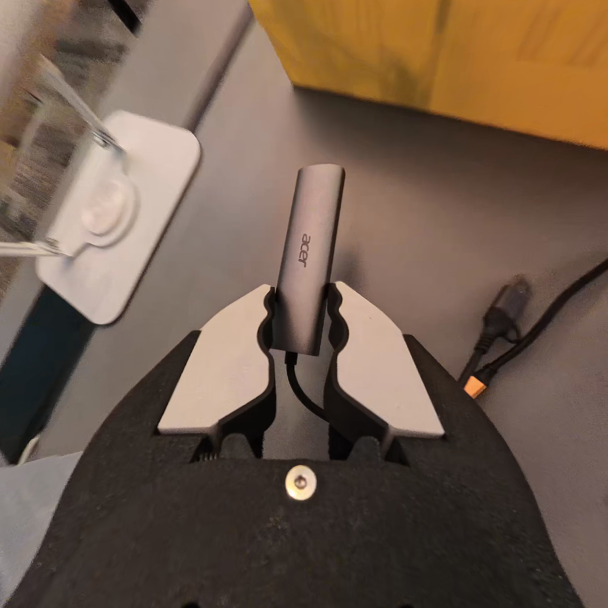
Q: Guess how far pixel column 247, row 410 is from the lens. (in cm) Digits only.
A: 6.6
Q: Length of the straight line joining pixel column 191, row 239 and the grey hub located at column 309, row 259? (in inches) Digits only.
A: 6.7
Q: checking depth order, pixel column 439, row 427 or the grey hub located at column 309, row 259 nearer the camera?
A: pixel column 439, row 427
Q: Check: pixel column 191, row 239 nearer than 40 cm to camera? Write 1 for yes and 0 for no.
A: 1
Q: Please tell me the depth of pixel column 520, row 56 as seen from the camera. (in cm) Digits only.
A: 13.4
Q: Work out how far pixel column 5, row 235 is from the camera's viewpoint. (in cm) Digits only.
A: 169.4
